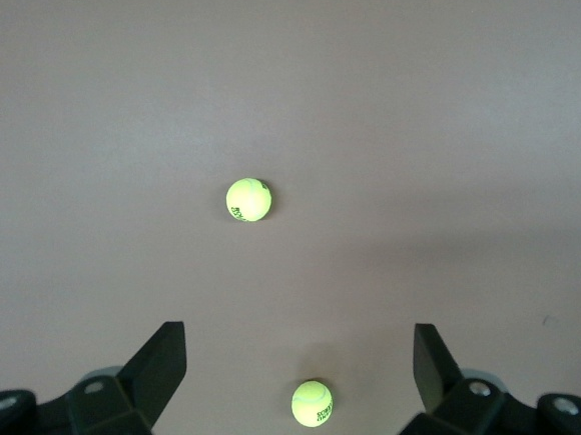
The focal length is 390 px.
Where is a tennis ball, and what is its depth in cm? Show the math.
Location: (313, 402)
Edges: (292, 403), (332, 403)
Apparent span = 332 − 292 = 40 px
Real span ≈ 6.6 cm
Distance = focal length × real span / apparent span = 390 × 6.6 / 40 = 64.3 cm
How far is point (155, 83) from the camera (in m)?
0.62
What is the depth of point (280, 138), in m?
0.63
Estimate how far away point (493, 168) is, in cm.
64.1
